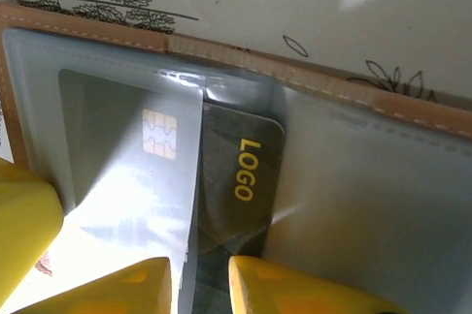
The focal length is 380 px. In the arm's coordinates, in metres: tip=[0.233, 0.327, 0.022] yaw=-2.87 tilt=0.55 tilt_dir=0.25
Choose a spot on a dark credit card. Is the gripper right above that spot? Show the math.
Dark credit card: at (237, 174)
Going straight down, the gripper lands at: (213, 262)
Gap right in the picture ≈ 0.006 m
Gap up in the picture ≈ 0.028 m
Picture right, in the arm's axes = (cos(yaw), sin(yaw)) = (cos(-2.87), sin(-2.87)) = (-0.963, -0.268)
Picture up, in the arm's axes = (-sin(yaw), cos(yaw)) = (0.268, -0.963)
Move = gap right × picture right + gap up × picture up = 0.006 × (-0.963, -0.268) + 0.028 × (0.268, -0.963) = (0.002, -0.029) m
Goal = tip + move = (0.233, 0.327) + (0.002, -0.029) = (0.235, 0.298) m
Length of the move = √(0.002² + (-0.029)²) = 0.029 m
Lined up (within 0.02 m)? 0.029 ≥ 0.02, so no
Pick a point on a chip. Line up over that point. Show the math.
Chip: at (159, 136)
Going straight down, the gripper lands at: (213, 262)
Gap right in the picture ≈ -0.015 m
Gap up in the picture ≈ 0.033 m
Picture right, in the arm's axes = (cos(yaw), sin(yaw)) = (cos(-2.87), sin(-2.87)) = (-0.963, -0.268)
Picture up, in the arm's axes = (-sin(yaw), cos(yaw)) = (0.268, -0.963)
Move = gap right × picture right + gap up × picture up = -0.015 × (-0.963, -0.268) + 0.033 × (0.268, -0.963) = (0.023, -0.028) m
Goal = tip + move = (0.233, 0.327) + (0.023, -0.028) = (0.256, 0.299) m
Length of the move = √(0.023² + (-0.028)²) = 0.036 m
Lined up already (within 0.02 m)? 0.036 ≥ 0.02, so no
